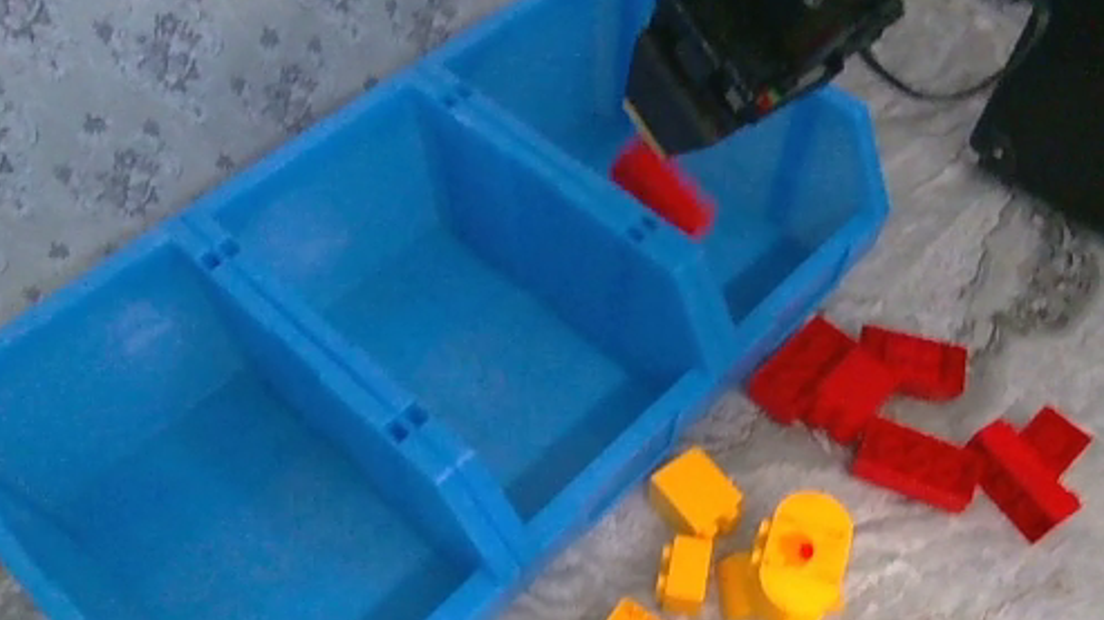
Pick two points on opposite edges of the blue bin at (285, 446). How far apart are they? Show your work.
Physical size ≈ 24.7 cm
Edge pixels: (270, 157), (590, 521)
Size in the image = √((590 − 270)² + (521 − 157)²) = 485 px
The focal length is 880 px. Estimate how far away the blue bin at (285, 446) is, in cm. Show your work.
Depth = focal length × physical size / size in the image = 880 × 24.7 / 485 = 44.8 cm
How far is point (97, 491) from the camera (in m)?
0.47
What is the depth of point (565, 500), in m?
0.43
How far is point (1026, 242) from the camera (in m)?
0.58
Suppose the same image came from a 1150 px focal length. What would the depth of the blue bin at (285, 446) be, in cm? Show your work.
Depth = focal length × physical size / size in the image = 1150 × 24.7 / 485 = 58.6 cm
